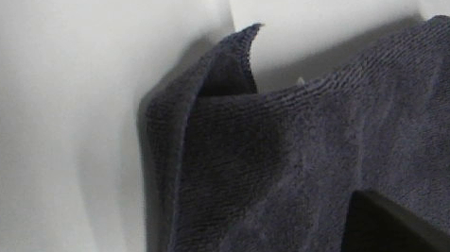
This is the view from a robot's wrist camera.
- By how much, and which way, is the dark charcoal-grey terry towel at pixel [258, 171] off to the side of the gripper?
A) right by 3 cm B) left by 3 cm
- A
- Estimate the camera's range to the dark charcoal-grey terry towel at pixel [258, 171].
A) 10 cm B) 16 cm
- B
